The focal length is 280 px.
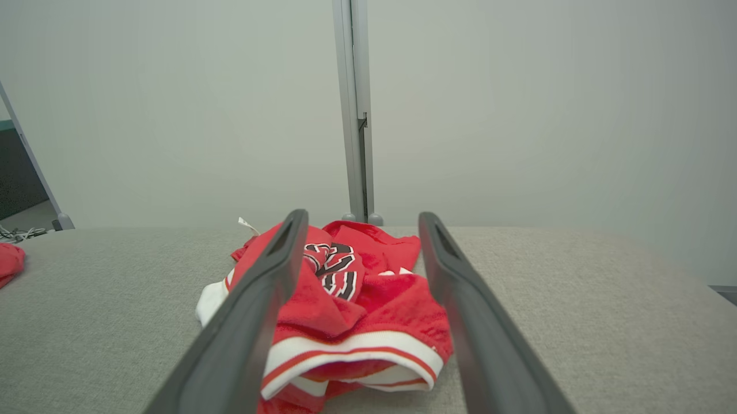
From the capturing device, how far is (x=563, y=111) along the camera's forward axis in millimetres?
577

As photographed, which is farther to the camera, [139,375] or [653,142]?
[653,142]

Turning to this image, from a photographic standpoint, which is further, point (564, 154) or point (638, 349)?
point (564, 154)

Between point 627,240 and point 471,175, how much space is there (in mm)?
327

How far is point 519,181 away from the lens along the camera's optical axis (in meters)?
0.649

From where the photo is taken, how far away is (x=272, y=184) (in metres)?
0.738

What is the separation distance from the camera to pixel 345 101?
0.632 metres

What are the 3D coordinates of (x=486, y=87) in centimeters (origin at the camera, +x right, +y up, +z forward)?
(24.7, 24.1, 58.0)

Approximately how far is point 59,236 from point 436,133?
0.759 m

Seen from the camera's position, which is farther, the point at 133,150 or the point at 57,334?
the point at 133,150

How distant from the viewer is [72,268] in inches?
14.29

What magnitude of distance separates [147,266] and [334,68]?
0.496 metres

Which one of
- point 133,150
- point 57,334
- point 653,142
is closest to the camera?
point 57,334

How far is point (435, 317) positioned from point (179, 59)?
2.546 feet

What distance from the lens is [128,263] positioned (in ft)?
1.200

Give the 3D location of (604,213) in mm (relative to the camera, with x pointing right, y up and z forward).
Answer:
(558, -23, 650)

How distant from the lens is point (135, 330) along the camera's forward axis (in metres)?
0.256

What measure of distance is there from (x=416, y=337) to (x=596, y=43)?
0.666 m

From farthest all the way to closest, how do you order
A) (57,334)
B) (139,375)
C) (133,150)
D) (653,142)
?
(133,150)
(653,142)
(57,334)
(139,375)

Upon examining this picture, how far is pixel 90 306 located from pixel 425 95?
0.628 meters

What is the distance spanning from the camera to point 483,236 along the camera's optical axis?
0.395 meters

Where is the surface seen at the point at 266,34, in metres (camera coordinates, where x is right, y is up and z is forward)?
(-0.215, 0.363, 0.595)

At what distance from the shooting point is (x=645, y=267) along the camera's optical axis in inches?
12.37
